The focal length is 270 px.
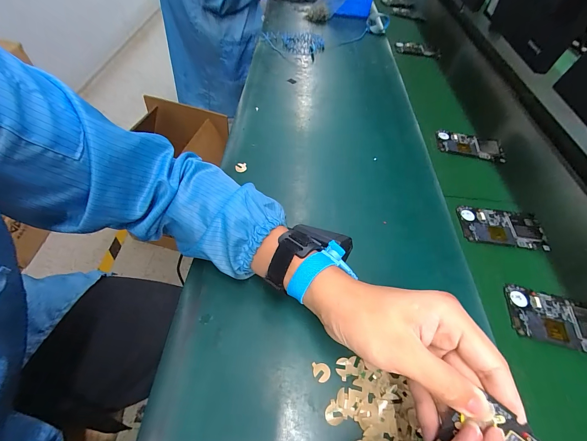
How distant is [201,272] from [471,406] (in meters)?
0.28

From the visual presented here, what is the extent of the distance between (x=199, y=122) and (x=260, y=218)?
797mm

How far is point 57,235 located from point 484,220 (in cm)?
142.3

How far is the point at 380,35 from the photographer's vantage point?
0.76 meters

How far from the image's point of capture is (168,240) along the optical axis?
3.631 ft

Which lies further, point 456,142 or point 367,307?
point 456,142

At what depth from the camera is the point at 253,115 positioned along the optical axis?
1.727 ft

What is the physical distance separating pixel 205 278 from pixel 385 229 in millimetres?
254

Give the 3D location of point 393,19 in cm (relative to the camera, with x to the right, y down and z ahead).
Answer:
(30.4, -60.5, 81.9)

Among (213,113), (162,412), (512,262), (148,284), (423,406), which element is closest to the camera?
(423,406)

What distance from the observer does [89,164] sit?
0.24 meters

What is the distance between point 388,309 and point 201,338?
0.20 meters

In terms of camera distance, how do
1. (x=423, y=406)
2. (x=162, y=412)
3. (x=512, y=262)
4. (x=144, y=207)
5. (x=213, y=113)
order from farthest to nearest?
(x=213, y=113), (x=512, y=262), (x=144, y=207), (x=162, y=412), (x=423, y=406)

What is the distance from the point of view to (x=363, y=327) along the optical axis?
0.20 metres

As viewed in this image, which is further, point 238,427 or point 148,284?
point 148,284

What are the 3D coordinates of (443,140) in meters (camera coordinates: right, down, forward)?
(0.295, -0.157, 0.533)

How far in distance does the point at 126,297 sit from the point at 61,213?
252 millimetres

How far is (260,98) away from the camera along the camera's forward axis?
0.55 m

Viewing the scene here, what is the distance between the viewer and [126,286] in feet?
1.61

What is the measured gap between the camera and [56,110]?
0.715ft

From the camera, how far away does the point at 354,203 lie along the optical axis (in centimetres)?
41.1

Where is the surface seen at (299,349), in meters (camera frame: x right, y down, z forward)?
(0.006, 0.137, 0.288)

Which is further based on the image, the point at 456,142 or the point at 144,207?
the point at 456,142
